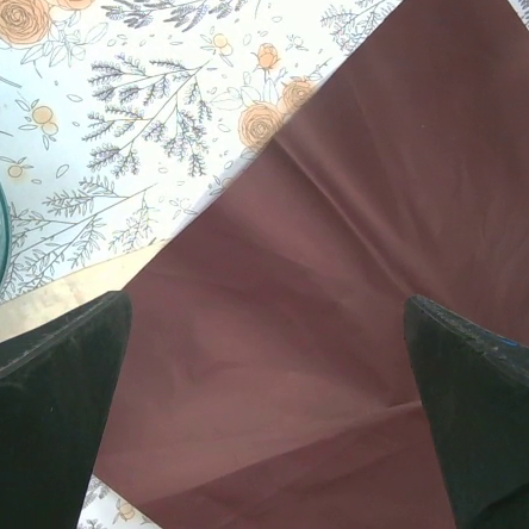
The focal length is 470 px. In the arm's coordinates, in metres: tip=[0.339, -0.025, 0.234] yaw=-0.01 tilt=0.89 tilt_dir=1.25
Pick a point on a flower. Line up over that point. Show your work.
Flower: pixel (14, 10)
Spot straight below the gripper: (170, 258)
Offset right in the image ~ -0.101 m
Offset up in the image ~ 0.167 m
Image right, in the arm's axes = (cos(yaw), sin(yaw)) = (cos(-0.01), sin(-0.01)) = (1.000, -0.010)
Image up, in the arm's axes = (-sin(yaw), cos(yaw)) = (0.010, 1.000)
Move = offset right * image right + offset up * image up = -0.101 * (1.000, -0.010) + 0.167 * (0.010, 1.000) = (-0.099, 0.168) m
New position = tip + move = (0.339, -0.025) + (-0.099, 0.168) = (0.240, 0.143) m
Distance to move = sqrt((-0.099)**2 + 0.168**2) = 0.195 m
Lined up already (within 0.02 m)? 0.195 >= 0.02, so no
